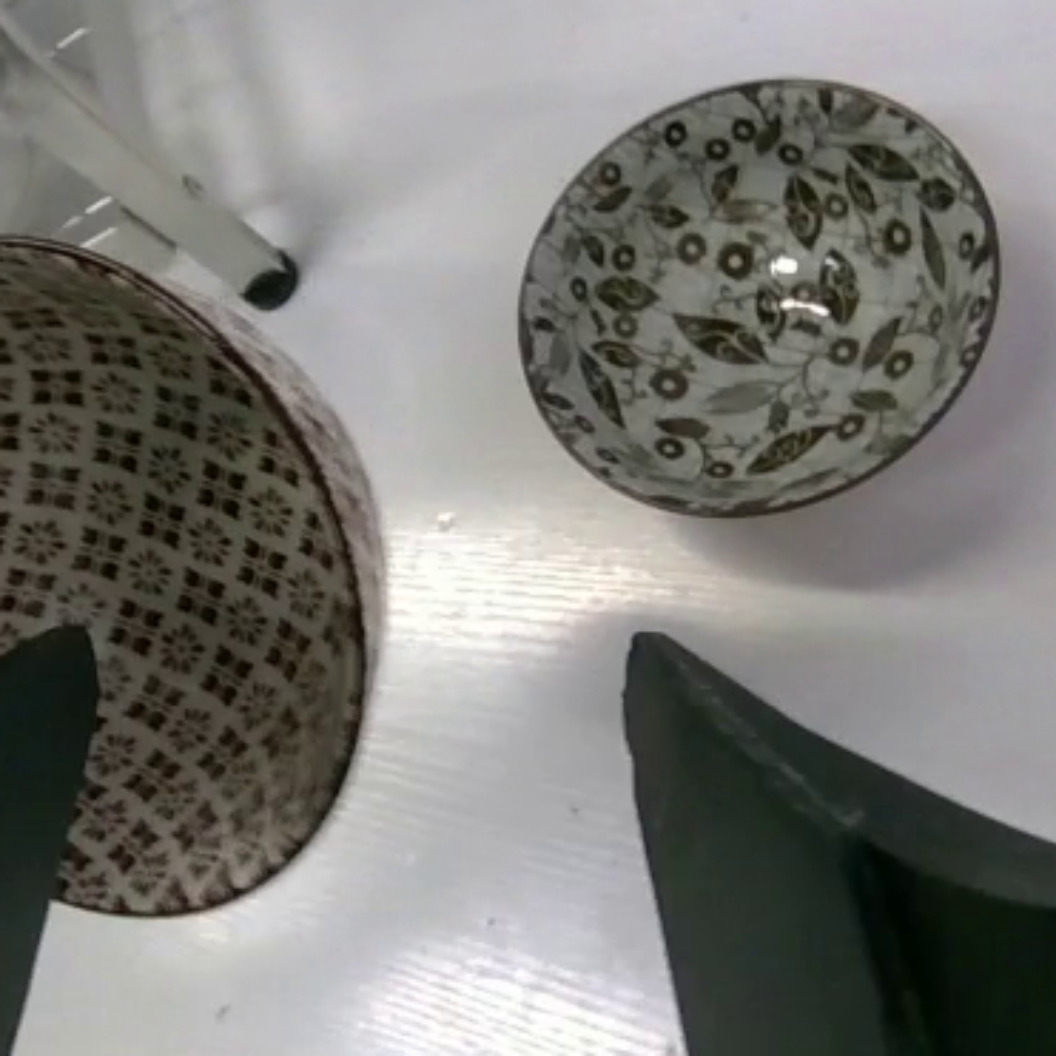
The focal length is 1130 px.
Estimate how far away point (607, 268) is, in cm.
32.4
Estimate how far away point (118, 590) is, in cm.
21.9
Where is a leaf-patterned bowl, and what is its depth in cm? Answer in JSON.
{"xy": [761, 291], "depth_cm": 32.4}
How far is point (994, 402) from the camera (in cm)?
30.0
